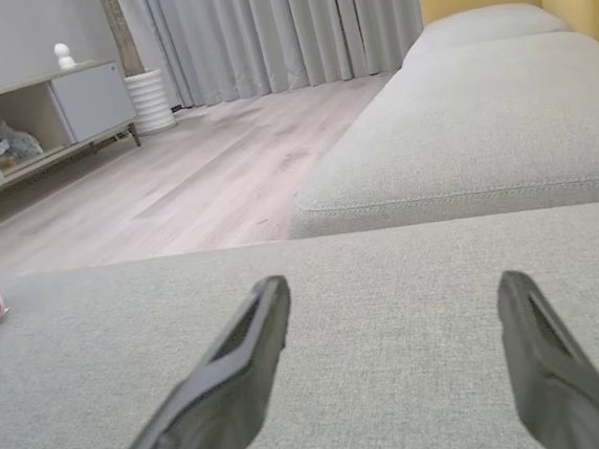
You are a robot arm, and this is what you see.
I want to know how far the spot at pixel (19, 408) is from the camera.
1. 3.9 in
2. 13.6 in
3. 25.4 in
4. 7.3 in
2
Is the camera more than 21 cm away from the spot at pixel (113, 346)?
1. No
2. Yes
2
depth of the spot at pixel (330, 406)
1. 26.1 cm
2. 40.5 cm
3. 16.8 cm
1
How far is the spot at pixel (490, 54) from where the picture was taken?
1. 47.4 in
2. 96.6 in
1
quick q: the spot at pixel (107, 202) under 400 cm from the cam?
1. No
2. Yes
2
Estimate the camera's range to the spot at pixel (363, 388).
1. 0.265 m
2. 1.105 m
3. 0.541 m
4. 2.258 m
1
